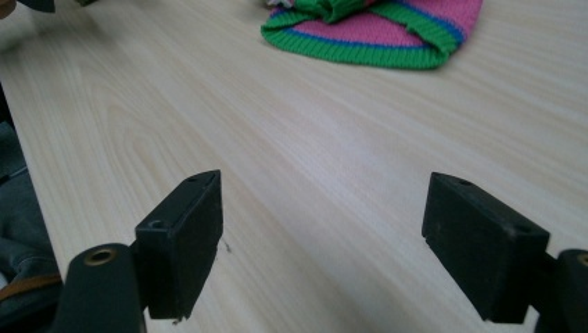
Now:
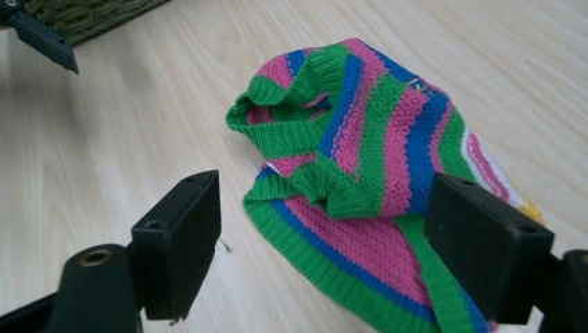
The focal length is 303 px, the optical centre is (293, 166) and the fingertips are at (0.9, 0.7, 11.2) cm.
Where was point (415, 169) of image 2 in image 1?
out of view
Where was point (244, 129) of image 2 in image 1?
out of view
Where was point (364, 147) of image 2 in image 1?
out of view
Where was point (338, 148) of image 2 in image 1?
out of view
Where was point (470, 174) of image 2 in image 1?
out of view
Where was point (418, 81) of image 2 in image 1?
out of view
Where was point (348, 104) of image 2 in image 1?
out of view
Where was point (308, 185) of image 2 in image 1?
[313, 3]
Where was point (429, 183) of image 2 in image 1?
out of view
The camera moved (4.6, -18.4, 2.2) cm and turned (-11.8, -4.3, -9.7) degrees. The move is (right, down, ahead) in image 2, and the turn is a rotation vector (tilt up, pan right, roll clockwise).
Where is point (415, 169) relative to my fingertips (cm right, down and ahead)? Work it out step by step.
Match in image 1: out of view, so can't triangulate
Estimated depth ≈ 15.6 cm
Right of the camera = (x - centre x) * depth / focal length = (415 - 293) * 15.6 / 303 = 6.3 cm
Down from the camera = (y - centre y) * depth / focal length = (169 - 166) * 15.6 / 303 = 0.2 cm
Offset = (right, down, depth) - fingertips = (6.3, 0.2, 15.6) - (0.9, 0.7, 11.2) = (5.4, -0.5, 4.4) cm
Between the fingers? no
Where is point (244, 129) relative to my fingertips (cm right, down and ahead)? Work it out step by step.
Match in image 1: out of view, so can't triangulate
Estimated depth ≈ 19.1 cm
Right of the camera = (x - centre x) * depth / focal length = (244 - 293) * 19.1 / 303 = -3.1 cm
Down from the camera = (y - centre y) * depth / focal length = (129 - 166) * 19.1 / 303 = -2.3 cm
Offset = (right, down, depth) - fingertips = (-3.1, -2.3, 19.1) - (0.9, 0.7, 11.2) = (-4.0, -3.0, 7.9) cm
Between the fingers? no
